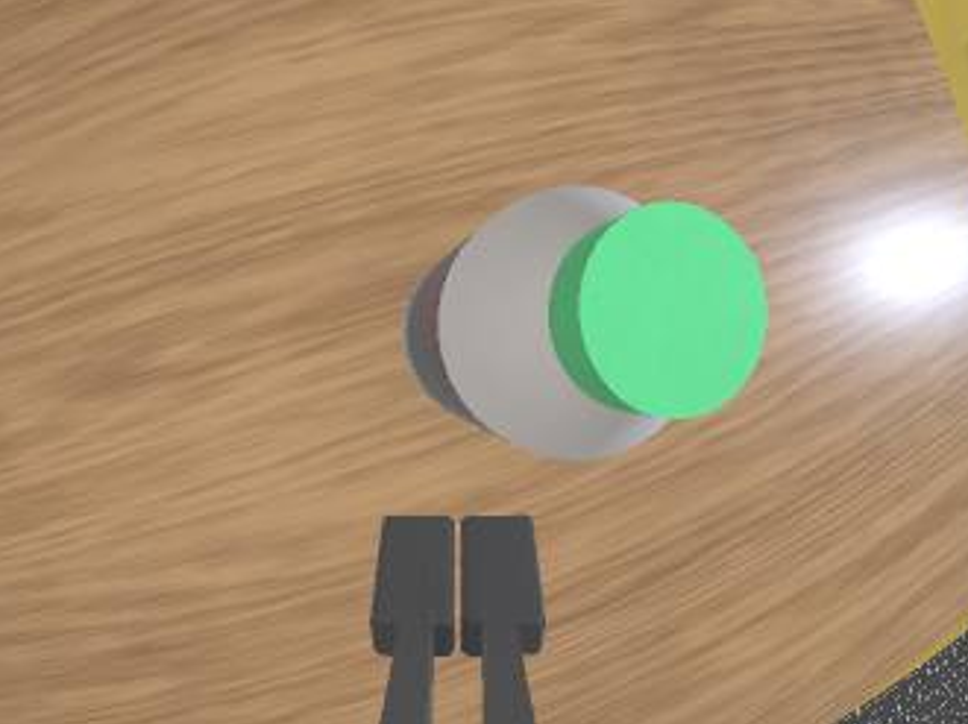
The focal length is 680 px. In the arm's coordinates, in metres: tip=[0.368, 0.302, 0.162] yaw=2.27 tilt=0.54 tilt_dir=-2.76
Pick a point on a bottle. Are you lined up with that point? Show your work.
Bottle: pixel (605, 312)
Where the gripper would land: (389, 436)
Gap right in the picture ≈ 0.018 m
Gap up in the picture ≈ 0.029 m
Picture right, in the arm's axes = (cos(yaw), sin(yaw)) = (cos(2.27), sin(2.27)) = (-0.644, 0.765)
Picture up, in the arm's axes = (-sin(yaw), cos(yaw)) = (-0.765, -0.644)
Move = gap right * picture right + gap up * picture up = 0.018 * (-0.644, 0.765) + 0.029 * (-0.765, -0.644) = (-0.034, -0.005) m
New position = tip + move = (0.368, 0.302) + (-0.034, -0.005) = (0.334, 0.297) m
Distance to move = sqrt((-0.034)^2 + (-0.005)^2) = 0.034 m
Lined up (within 0.02 m)? 0.034 >= 0.02, so no
